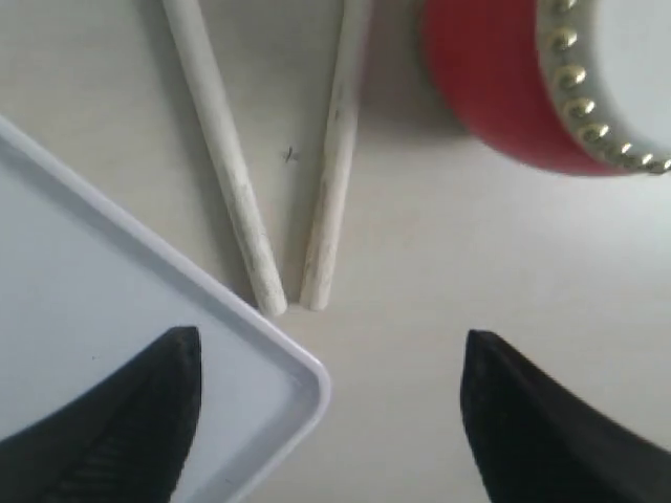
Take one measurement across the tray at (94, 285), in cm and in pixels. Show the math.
Physical span ≈ 10.1 cm
Edges: (48, 414), (173, 250)
Span in the image = √((173 − 48)² + (414 − 250)²) = 206 px
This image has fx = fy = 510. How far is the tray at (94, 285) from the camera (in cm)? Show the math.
Distance from the camera = focal length × physical span / span in the image = 510 × 10.1 / 206 = 25.0 cm
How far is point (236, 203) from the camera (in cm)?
24.7
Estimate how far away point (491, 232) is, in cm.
30.2
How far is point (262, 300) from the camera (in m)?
0.262
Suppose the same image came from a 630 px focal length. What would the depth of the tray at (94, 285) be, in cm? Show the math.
Distance from the camera = focal length × physical span / span in the image = 630 × 10.1 / 206 = 30.9 cm
